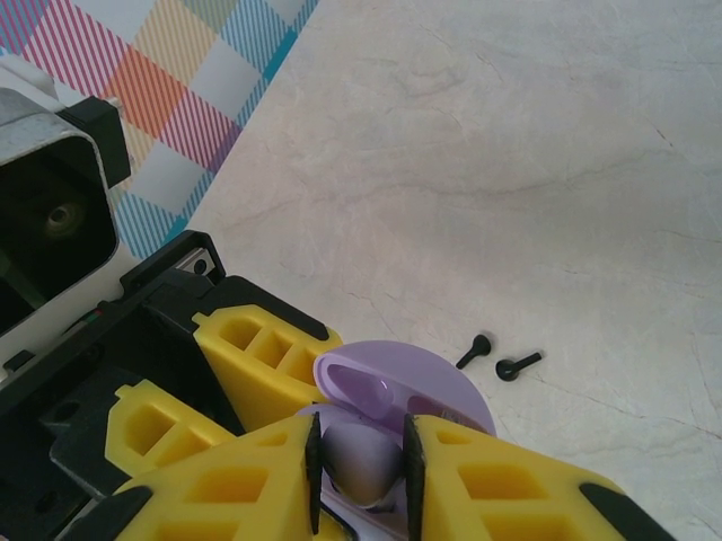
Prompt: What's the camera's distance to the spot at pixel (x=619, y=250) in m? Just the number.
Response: 0.303

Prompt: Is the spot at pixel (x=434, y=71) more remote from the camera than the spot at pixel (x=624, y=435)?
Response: Yes.

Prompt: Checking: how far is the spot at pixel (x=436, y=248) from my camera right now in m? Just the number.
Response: 0.390

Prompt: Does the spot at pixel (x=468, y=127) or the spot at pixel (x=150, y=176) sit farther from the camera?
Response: spot at pixel (x=150, y=176)

